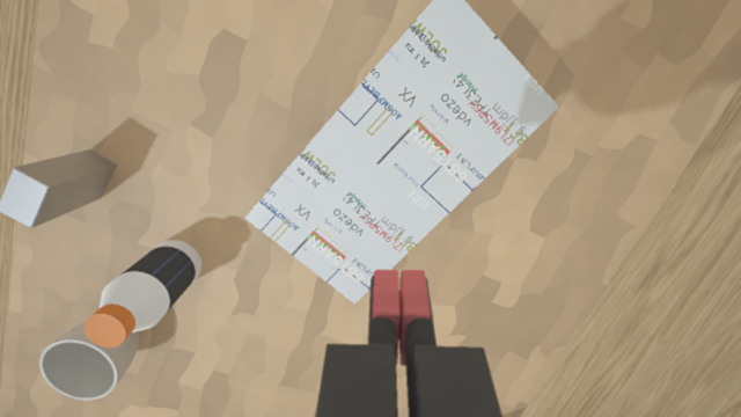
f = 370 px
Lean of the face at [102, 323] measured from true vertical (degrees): 90°
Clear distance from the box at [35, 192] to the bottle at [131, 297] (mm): 67 millimeters
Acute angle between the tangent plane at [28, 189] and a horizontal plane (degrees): 0°
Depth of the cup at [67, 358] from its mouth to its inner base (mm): 55 millimeters
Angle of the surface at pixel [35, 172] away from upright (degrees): 1°
